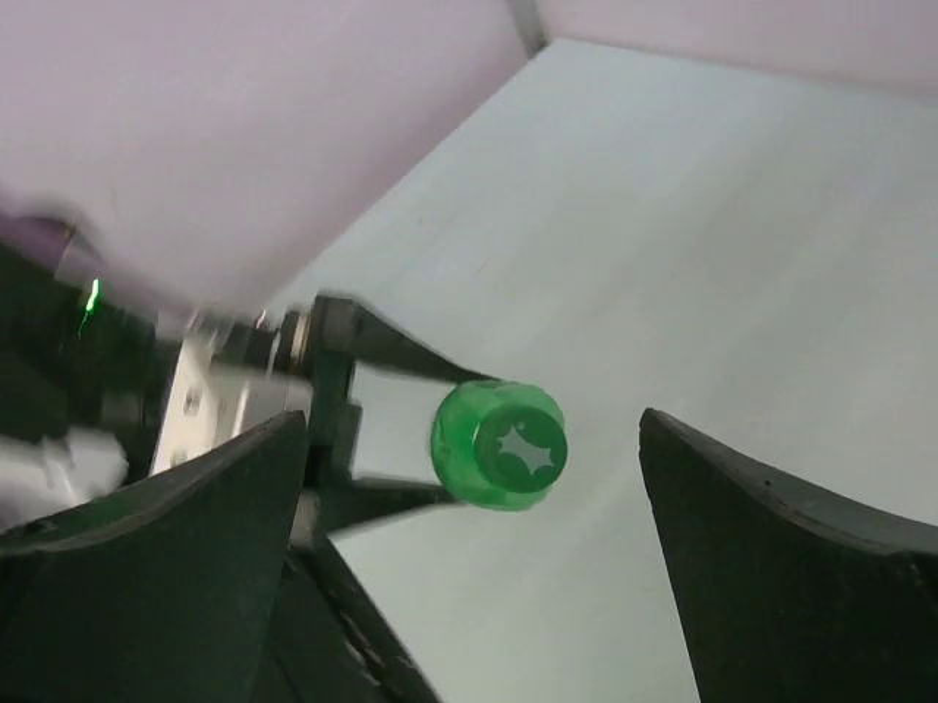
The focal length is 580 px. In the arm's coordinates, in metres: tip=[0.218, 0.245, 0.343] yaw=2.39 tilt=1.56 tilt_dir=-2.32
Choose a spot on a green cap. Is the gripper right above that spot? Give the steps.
Green cap: pixel (499, 444)
Where the gripper would land: (669, 655)
Error right in the picture ~ -0.010 m
Error up in the picture ~ 0.019 m
Picture right, in the arm's axes = (cos(yaw), sin(yaw)) = (cos(2.39), sin(2.39)) = (-0.731, 0.683)
Picture up, in the arm's axes = (-sin(yaw), cos(yaw)) = (-0.683, -0.731)
Move = error right * picture right + error up * picture up = -0.010 * (-0.731, 0.683) + 0.019 * (-0.683, -0.731) = (-0.006, -0.021) m
New position = tip + move = (0.218, 0.245) + (-0.006, -0.021) = (0.212, 0.224) m
Length of the move = sqrt((-0.006)**2 + (-0.021)**2) = 0.022 m
Lined up (within 0.02 m)? 0.022 >= 0.02, so no
